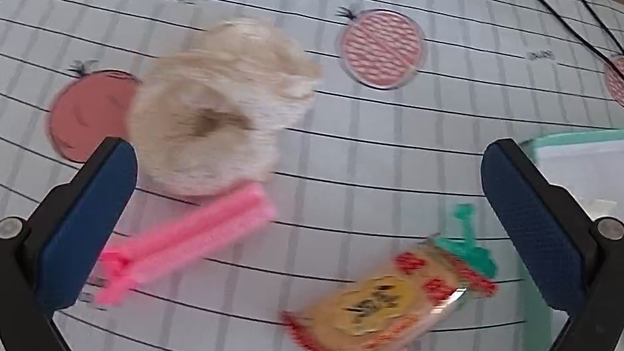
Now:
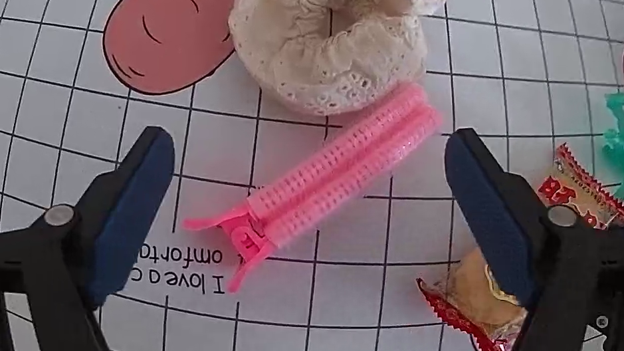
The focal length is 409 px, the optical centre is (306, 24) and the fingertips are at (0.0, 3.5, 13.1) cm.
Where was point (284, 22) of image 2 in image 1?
[168, 124]
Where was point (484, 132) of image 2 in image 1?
[326, 227]
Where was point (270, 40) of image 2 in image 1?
[156, 136]
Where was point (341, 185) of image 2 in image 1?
[190, 245]
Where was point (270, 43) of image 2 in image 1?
[156, 138]
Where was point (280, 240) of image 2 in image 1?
[140, 276]
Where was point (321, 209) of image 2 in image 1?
[174, 259]
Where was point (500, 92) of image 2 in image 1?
[347, 196]
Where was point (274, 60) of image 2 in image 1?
[156, 150]
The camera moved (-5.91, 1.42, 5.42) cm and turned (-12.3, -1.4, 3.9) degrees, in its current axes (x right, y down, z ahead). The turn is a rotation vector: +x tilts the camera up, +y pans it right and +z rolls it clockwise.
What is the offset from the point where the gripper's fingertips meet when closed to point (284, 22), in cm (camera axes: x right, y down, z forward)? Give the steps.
Match in image 1: (168, 124)
Lens distortion: too large to triangulate
Estimated depth ≈ 16.0 cm
Right of the camera = (x - centre x) × depth / focal length = (284 - 306) × 16.0 / 409 = -0.9 cm
Down from the camera = (y - centre y) × depth / focal length = (22 - 24) × 16.0 / 409 = -0.1 cm
Offset = (right, down, depth) - fingertips = (-0.9, -0.1, 16.0) - (0.0, 3.5, 13.1) = (-0.9, -3.6, 2.9) cm
If I closed now, would that point be between the fingertips? no
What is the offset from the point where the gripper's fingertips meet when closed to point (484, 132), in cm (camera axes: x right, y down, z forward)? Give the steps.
Match in image 1: (326, 227)
Lens distortion: too large to triangulate
Estimated depth ≈ 16.8 cm
Right of the camera ≈ 8.0 cm
Down from the camera ≈ 4.9 cm
Offset = (right, down, depth) - fingertips = (8.0, 4.9, 16.8) - (0.0, 3.5, 13.1) = (8.0, 1.4, 3.7) cm
If I closed now, would that point be between the fingertips? no
